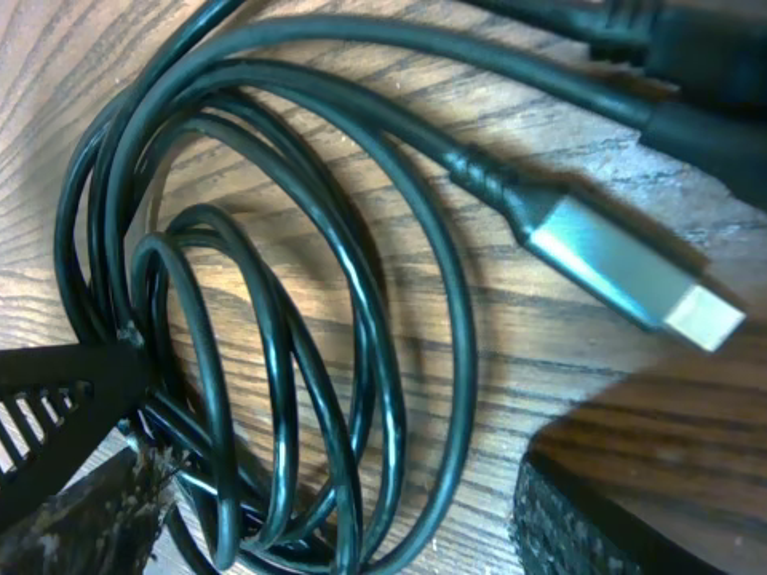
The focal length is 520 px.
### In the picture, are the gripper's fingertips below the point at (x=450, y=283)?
Yes.

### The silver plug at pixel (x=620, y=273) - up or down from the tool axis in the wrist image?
Up.

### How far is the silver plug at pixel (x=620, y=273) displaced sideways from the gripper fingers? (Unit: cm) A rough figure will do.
4 cm to the right.

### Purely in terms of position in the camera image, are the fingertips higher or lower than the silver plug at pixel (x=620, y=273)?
Lower.

